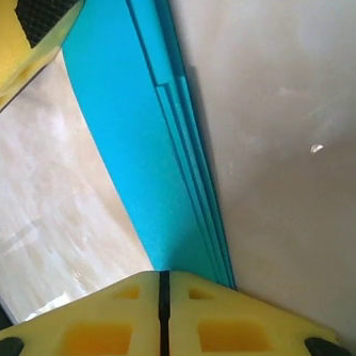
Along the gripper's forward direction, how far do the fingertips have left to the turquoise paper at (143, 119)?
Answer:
0.4 inches
